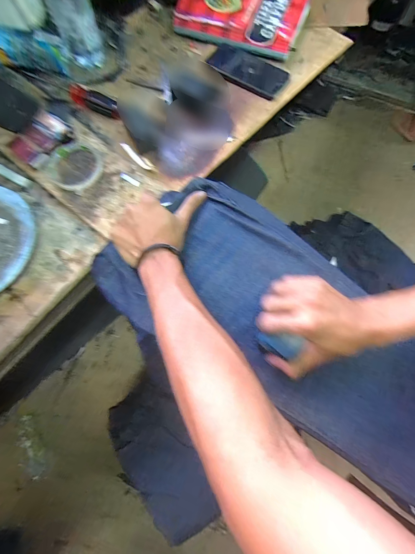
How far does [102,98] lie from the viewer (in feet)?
1.506

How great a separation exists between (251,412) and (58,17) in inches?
25.65

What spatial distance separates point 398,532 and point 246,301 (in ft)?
0.877

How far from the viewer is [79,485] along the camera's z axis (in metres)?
1.000

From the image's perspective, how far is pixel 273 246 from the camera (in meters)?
0.381

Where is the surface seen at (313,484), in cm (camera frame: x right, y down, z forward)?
(5.8, 11.3, 13.7)

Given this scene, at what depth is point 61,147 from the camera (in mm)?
423

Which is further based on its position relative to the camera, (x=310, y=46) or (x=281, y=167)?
(x=281, y=167)

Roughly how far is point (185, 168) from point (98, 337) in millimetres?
967

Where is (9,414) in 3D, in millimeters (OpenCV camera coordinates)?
(-789, 549, 1003)

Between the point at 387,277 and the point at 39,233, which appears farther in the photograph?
the point at 387,277

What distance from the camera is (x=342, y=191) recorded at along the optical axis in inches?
54.92

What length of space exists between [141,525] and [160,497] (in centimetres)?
56.5

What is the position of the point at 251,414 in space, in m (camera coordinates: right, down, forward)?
(0.030, 0.093, 0.170)

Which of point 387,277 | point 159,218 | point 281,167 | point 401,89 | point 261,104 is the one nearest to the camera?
point 159,218

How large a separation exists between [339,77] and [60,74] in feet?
5.296

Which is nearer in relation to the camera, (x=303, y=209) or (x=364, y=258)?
(x=364, y=258)

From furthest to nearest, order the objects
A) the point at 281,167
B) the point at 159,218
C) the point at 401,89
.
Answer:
the point at 401,89
the point at 281,167
the point at 159,218

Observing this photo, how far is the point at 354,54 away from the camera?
1.456 meters

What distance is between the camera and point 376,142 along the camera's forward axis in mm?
1433

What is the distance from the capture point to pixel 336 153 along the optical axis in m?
1.420

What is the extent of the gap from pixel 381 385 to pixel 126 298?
1.227ft

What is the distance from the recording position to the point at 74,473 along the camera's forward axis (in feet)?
3.297
